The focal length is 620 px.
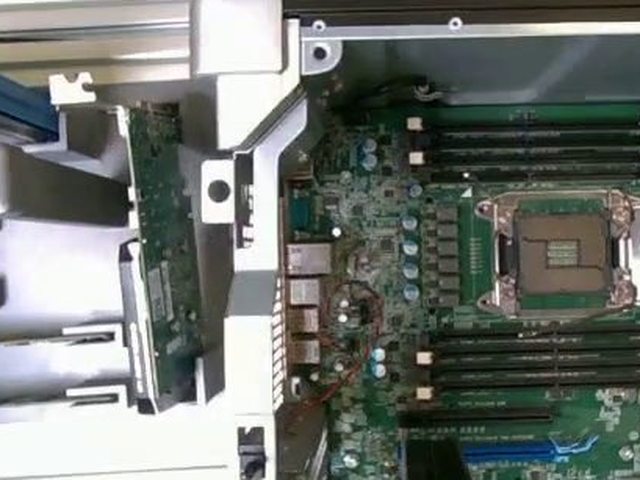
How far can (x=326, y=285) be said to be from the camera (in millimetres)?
374

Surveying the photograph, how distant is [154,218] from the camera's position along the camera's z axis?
32.7 cm

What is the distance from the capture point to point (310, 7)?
225 mm

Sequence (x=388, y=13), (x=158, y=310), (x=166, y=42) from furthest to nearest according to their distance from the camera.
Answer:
1. (x=166, y=42)
2. (x=158, y=310)
3. (x=388, y=13)

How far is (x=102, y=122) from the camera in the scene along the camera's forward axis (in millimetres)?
400

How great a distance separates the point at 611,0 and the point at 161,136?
9.13 inches

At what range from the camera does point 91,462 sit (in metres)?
0.405

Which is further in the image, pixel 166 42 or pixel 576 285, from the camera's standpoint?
pixel 166 42

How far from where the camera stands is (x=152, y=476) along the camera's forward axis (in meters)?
0.401

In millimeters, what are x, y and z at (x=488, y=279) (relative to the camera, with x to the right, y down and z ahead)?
(102, 24, 364)

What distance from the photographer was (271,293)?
9.11 inches

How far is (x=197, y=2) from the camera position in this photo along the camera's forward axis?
231 millimetres

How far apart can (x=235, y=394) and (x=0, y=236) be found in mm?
255

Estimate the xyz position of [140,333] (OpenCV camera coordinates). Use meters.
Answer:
(-0.089, 0.047, 0.320)

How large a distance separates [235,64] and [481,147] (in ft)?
0.618

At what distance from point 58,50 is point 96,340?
0.619ft

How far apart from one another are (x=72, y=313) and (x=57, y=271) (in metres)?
0.028

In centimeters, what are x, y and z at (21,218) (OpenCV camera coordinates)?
(-13.0, -1.0, 28.2)

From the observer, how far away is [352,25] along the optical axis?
0.734 feet

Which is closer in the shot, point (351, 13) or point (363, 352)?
point (351, 13)

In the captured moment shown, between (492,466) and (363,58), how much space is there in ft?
0.815

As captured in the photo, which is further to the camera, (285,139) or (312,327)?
(312,327)

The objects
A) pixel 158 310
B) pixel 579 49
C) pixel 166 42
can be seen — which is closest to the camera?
pixel 579 49
